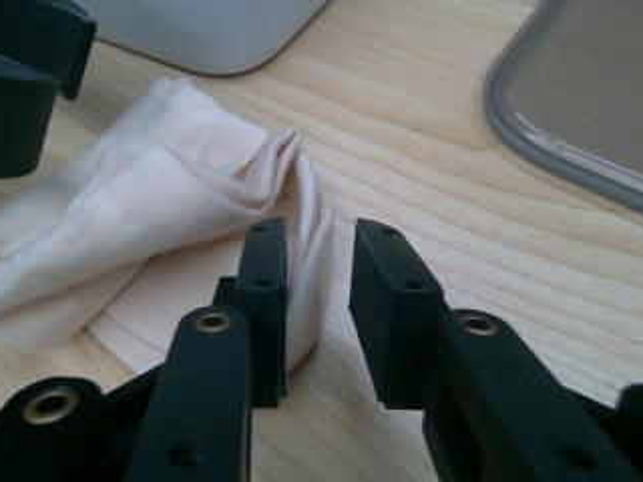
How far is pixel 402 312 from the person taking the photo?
7.1cm

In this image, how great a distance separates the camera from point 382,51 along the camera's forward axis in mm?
192

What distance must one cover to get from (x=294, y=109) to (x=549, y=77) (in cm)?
10.1

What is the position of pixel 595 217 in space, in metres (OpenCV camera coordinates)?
(0.087, -0.007, 0.147)

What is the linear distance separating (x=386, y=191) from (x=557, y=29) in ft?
0.383

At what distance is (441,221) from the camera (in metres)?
0.146

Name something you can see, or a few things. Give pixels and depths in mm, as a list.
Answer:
- cloth [151,211]: 94 mm

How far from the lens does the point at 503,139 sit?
164 millimetres

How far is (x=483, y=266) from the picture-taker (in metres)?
0.137

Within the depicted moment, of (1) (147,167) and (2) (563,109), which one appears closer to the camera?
(1) (147,167)

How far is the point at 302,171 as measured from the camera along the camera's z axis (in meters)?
0.127

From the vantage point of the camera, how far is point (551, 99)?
17.2 cm

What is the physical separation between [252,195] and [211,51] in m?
0.086

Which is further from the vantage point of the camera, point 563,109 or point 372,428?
point 563,109

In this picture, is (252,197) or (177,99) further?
(177,99)

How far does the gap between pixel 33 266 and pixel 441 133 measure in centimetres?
13.9

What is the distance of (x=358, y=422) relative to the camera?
0.113 metres

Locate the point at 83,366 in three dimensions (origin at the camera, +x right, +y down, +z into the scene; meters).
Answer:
(-0.063, 0.033, 0.110)
